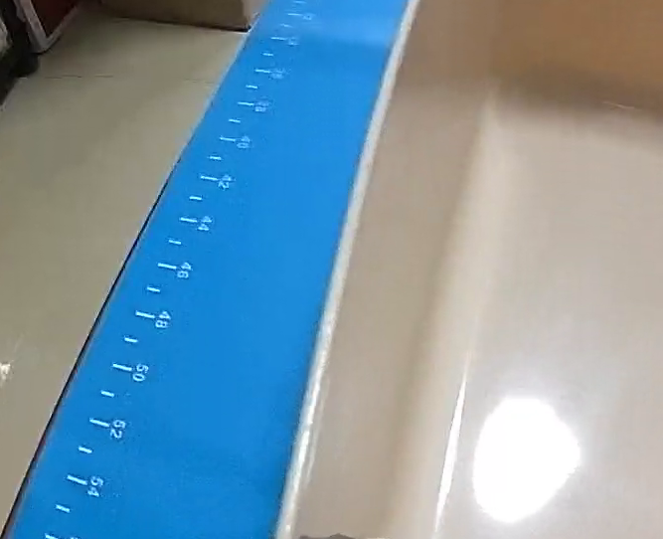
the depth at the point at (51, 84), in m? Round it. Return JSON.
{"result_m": 0.98}
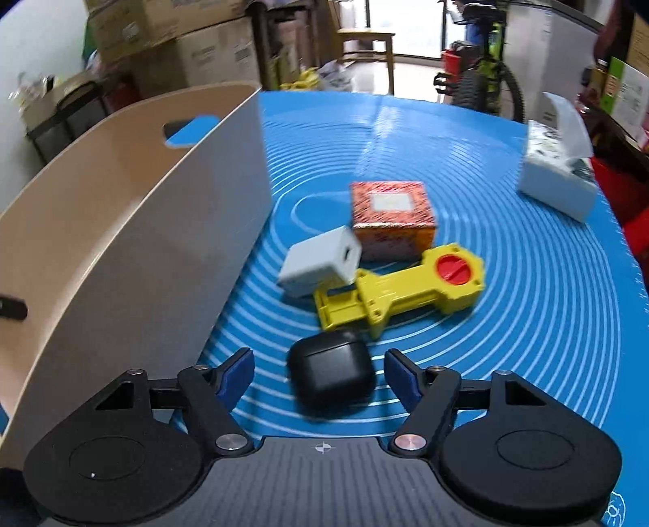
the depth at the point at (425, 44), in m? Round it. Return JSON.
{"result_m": 2.09}
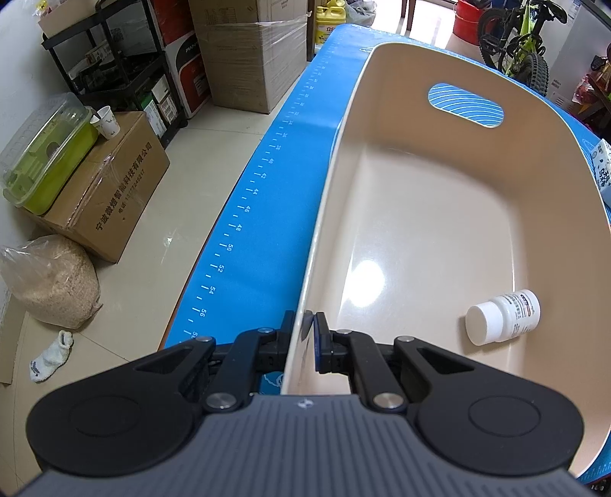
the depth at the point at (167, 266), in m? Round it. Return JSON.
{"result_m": 0.71}
